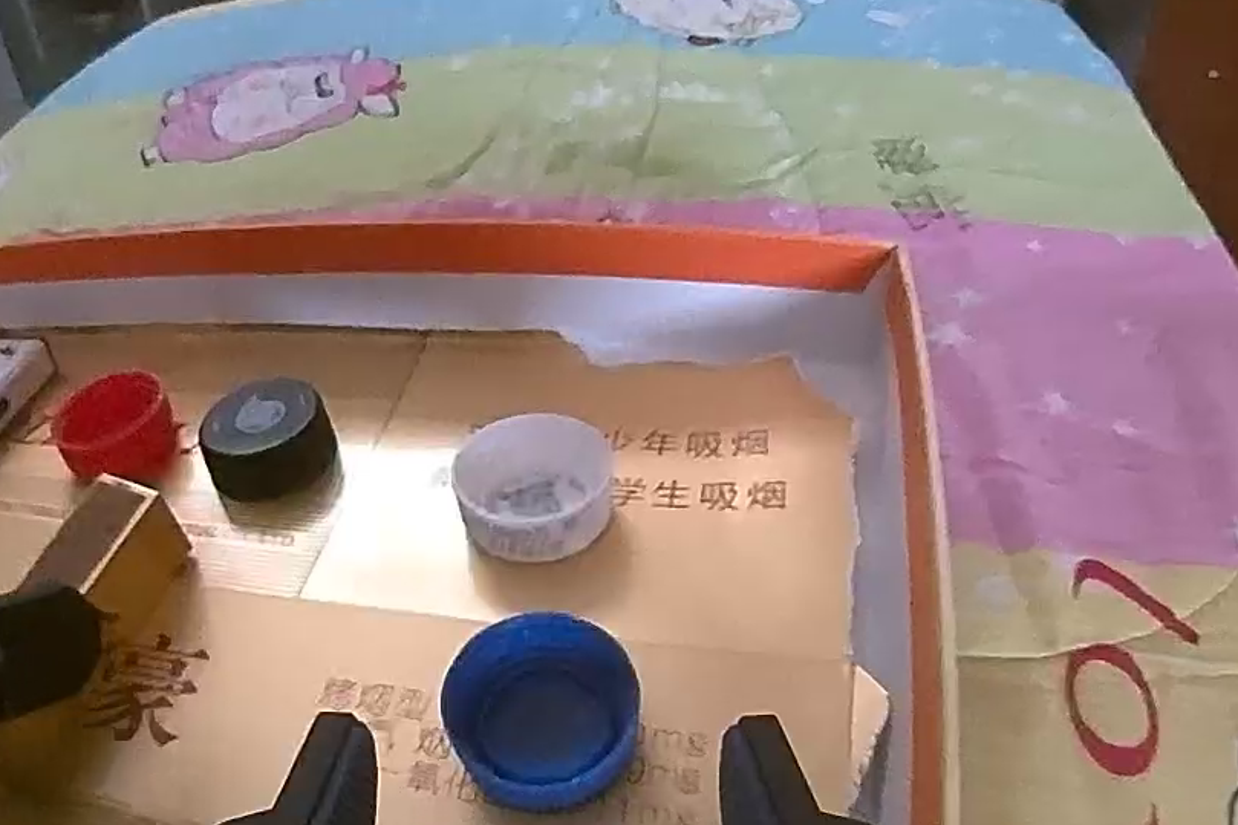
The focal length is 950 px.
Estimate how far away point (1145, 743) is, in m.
0.143
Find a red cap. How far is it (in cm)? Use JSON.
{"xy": [117, 421], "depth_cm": 21.3}
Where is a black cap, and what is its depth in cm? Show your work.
Location: (262, 435)
Opposite edges: (206, 463), (327, 415)
Span in the image = sqrt((327 - 206)**2 + (463 - 415)**2) = 130 px
Real span ~ 2.8 cm
Distance = focal length * real span / span in the image = 950 * 2.8 / 130 = 20.5 cm
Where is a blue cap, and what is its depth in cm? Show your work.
Location: (542, 691)
Opposite edges: (441, 711), (638, 711)
Span in the image = 638 - 441 = 197 px
Real span ~ 3.0 cm
Distance = focal length * real span / span in the image = 950 * 3.0 / 197 = 14.5 cm
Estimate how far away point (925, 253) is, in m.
0.247
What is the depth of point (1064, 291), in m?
0.231
